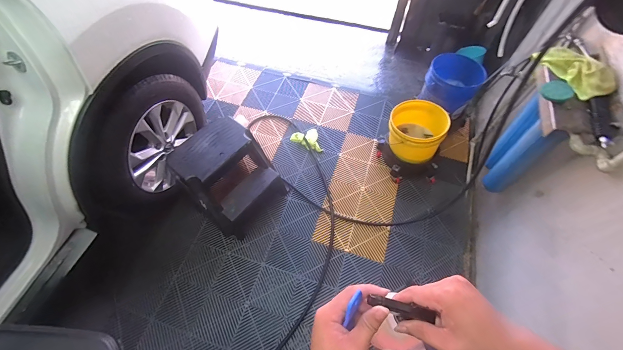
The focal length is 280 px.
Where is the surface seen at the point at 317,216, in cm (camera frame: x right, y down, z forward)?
(3.2, 23.3, 160.0)

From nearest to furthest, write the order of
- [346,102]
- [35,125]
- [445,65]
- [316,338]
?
[316,338]
[35,125]
[445,65]
[346,102]

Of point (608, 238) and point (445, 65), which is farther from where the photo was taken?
point (445, 65)

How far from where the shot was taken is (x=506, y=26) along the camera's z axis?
5.290 ft

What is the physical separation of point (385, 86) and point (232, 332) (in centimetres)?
189.8

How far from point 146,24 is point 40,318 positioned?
1.191 meters

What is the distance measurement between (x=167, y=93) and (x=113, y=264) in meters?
0.820

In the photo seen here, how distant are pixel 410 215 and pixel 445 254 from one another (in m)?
0.268

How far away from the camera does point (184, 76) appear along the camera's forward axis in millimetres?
1401

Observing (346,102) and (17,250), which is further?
(346,102)

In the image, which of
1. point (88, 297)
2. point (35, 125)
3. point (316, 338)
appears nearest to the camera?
point (316, 338)

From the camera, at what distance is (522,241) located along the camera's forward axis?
3.936 feet

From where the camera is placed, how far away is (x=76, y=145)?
3.326 ft

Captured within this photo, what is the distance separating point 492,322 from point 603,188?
2.889ft

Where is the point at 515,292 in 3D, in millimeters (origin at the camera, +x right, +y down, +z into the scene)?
(807, 467, 1120)

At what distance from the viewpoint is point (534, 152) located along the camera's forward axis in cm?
115.2

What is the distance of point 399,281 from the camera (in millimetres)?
1436

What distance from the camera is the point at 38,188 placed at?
3.199 ft

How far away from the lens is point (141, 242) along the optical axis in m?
1.387

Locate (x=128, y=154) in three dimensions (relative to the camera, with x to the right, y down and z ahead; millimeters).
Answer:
(-787, -86, 1216)

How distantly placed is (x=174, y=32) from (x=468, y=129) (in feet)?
6.041

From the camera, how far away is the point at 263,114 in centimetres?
203.3

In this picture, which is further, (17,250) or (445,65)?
(445,65)
